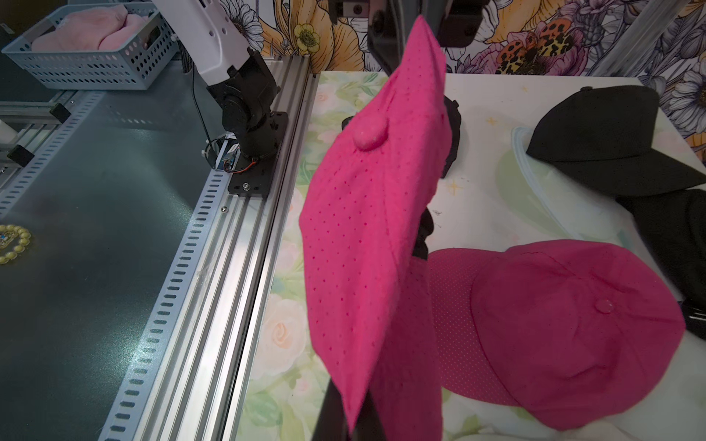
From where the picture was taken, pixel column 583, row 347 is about 25 cm away.
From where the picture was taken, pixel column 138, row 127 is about 51 cm away.
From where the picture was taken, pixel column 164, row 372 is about 31 cm away.
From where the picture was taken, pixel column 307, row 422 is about 28 cm away.
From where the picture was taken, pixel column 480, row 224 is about 39 cm away.
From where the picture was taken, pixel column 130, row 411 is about 29 cm away.
